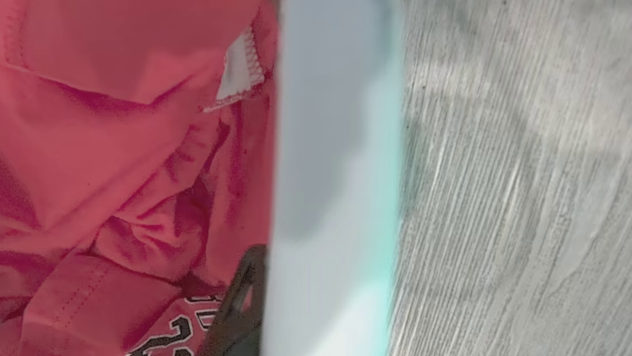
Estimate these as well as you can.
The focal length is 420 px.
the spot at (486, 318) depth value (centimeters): 20.0
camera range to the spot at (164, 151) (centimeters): 15.9
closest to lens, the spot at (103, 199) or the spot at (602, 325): spot at (103, 199)
